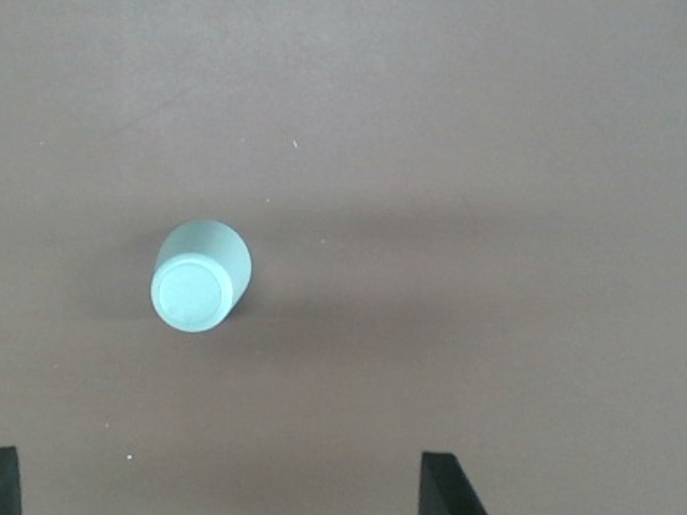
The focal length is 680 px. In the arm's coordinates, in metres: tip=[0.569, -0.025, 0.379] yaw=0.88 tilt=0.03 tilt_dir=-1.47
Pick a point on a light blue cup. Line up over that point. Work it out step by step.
Light blue cup: pixel (202, 271)
Going straight down, the gripper lands at: (263, 229)
Gap right in the picture: about -0.039 m
Gap up in the picture: about -0.015 m
Picture right, in the arm's axes = (cos(yaw), sin(yaw)) = (cos(0.88), sin(0.88)) = (0.637, 0.771)
Picture up, in the arm's axes = (-sin(yaw), cos(yaw)) = (-0.771, 0.637)
Move = gap right * picture right + gap up * picture up = -0.039 * (0.637, 0.771) + (-0.015) * (-0.771, 0.637) = (-0.013, -0.040) m
Target = tip + move = (0.569, -0.025) + (-0.013, -0.040) = (0.556, -0.065) m
Length of the move = sqrt((-0.013)^2 + (-0.040)^2) = 0.042 m
Lined up already (within 0.02 m)? 0.042 >= 0.02, so no
